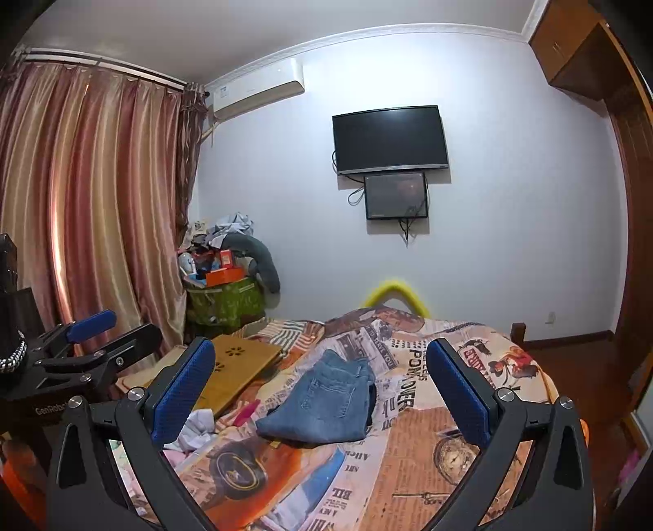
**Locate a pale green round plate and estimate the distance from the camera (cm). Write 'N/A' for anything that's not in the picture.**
N/A

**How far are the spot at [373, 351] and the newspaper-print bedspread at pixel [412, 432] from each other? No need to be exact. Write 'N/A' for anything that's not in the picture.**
40 centimetres

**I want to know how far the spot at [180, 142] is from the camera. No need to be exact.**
173 centimetres

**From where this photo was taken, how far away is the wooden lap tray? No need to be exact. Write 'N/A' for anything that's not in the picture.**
81 centimetres

